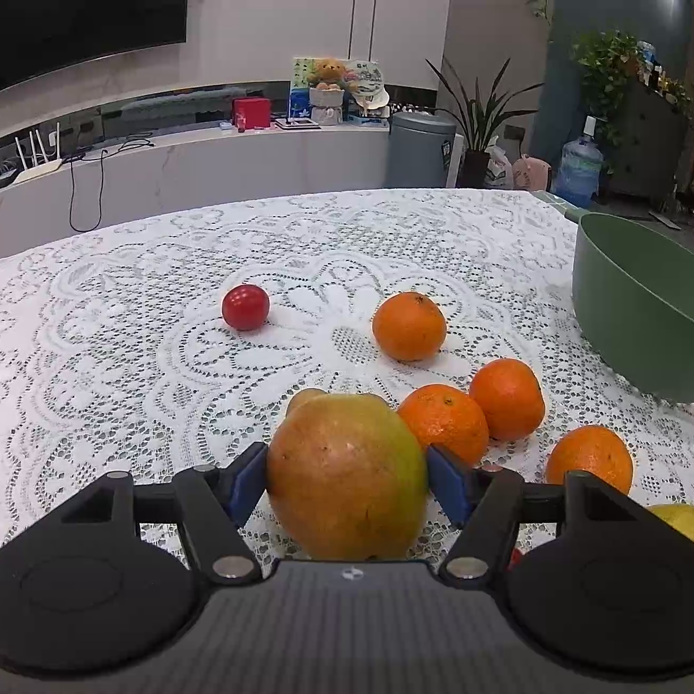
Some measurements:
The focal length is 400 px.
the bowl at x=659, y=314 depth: 18.7 centimetres
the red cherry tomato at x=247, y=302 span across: 3.2 centimetres
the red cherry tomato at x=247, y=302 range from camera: 25.3 centimetres
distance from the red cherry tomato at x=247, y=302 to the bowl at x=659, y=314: 26.3 centimetres
